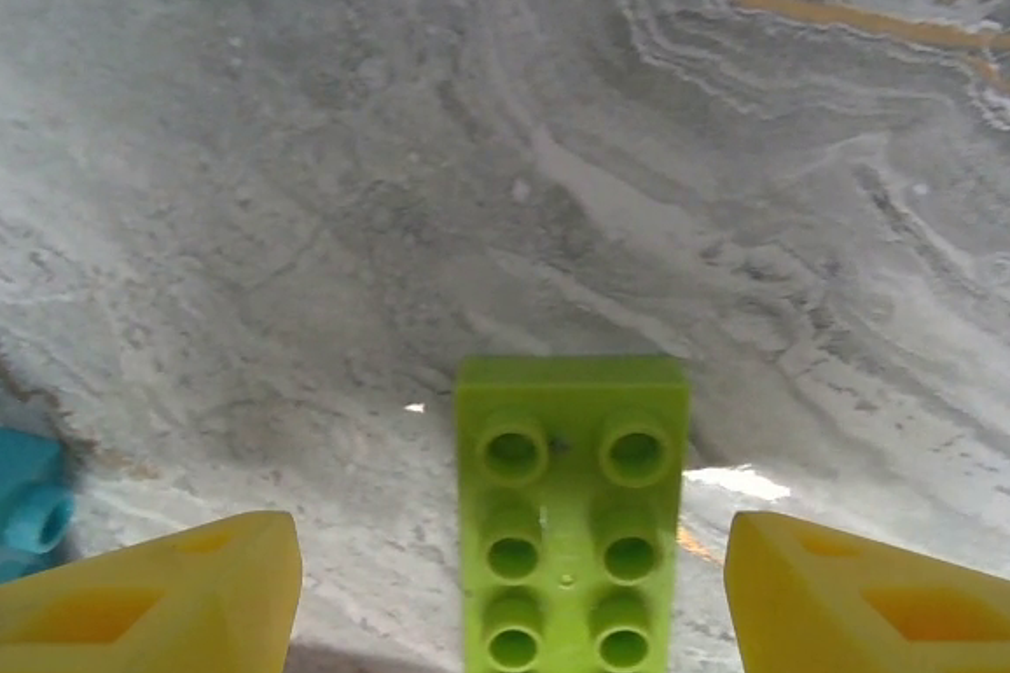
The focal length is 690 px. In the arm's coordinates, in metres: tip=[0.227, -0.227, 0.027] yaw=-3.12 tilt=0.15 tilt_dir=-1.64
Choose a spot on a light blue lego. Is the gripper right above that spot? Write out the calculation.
Light blue lego: at (0, 495)
Spot straight below the gripper: (510, 531)
Gap right in the image ≈ -0.070 m
Gap up in the image ≈ 0.007 m
Image right, in the arm's axes = (cos(yaw), sin(yaw)) = (cos(-3.12), sin(-3.12)) = (-1.000, -0.022)
Image up, in the arm's axes = (-sin(yaw), cos(yaw)) = (0.022, -1.000)
Move = gap right × image right + gap up × image up = -0.070 × (-1.000, -0.022) + 0.007 × (0.022, -1.000) = (0.070, -0.005) m
New position = tip + move = (0.227, -0.227) + (0.070, -0.005) = (0.297, -0.232) m
Length of the move = √(0.070² + (-0.005)²) = 0.070 m
Lined up (within 0.02 m)? 0.070 ≥ 0.02, so no
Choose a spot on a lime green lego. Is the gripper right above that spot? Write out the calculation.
Lime green lego: at (568, 439)
Spot straight below the gripper: (510, 531)
Gap right in the image ≈ 0.008 m
Gap up in the image ≈ 0.014 m
Image right, in the arm's axes = (cos(yaw), sin(yaw)) = (cos(-3.12), sin(-3.12)) = (-1.000, -0.022)
Image up, in the arm's axes = (-sin(yaw), cos(yaw)) = (0.022, -1.000)
Move = gap right × image right + gap up × image up = 0.008 × (-1.000, -0.022) + 0.014 × (0.022, -1.000) = (-0.008, -0.014) m
New position = tip + move = (0.227, -0.227) + (-0.008, -0.014) = (0.219, -0.241) m
Length of the move = √((-0.008)² + (-0.014)²) = 0.016 m
Lined up (within 0.02 m)? 0.016 < 0.02, so yes
